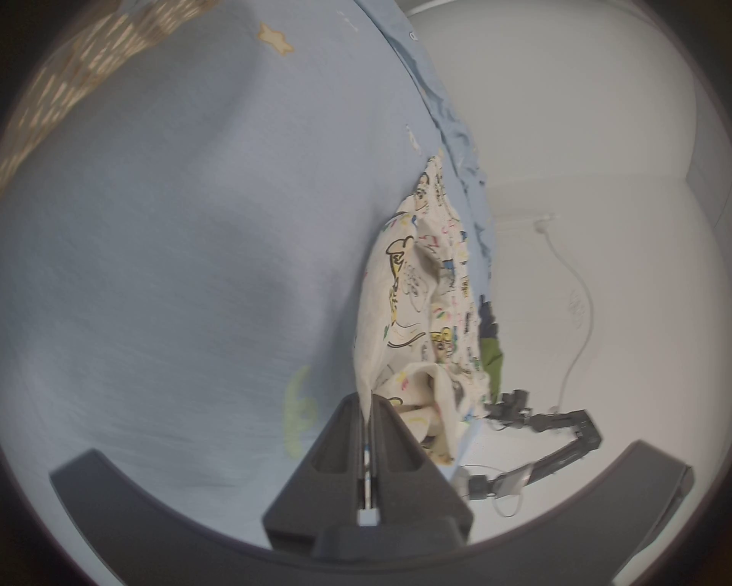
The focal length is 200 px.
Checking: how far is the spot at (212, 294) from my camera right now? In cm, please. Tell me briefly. About 6 centimetres from the camera.
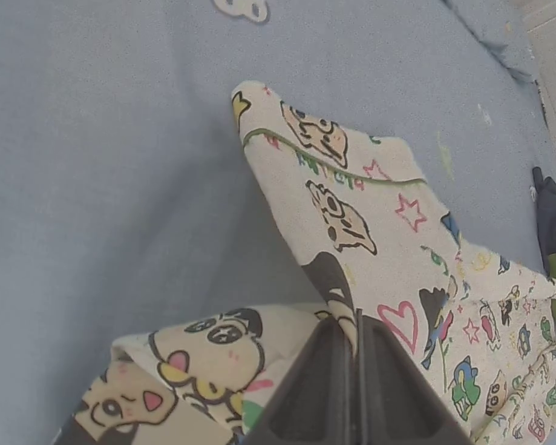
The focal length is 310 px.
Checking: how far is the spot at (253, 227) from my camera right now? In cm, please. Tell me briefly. About 15 centimetres from the camera.
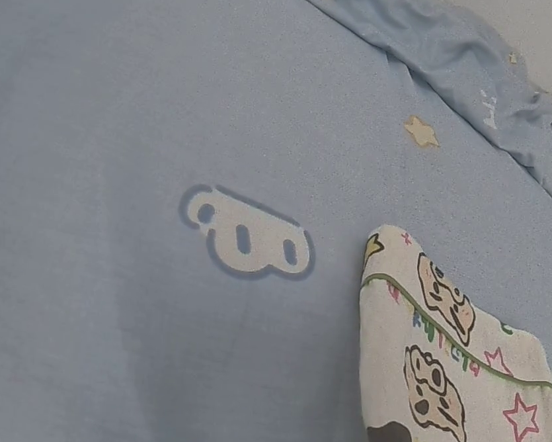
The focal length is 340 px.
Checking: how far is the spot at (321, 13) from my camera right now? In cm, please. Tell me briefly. About 31 centimetres from the camera.
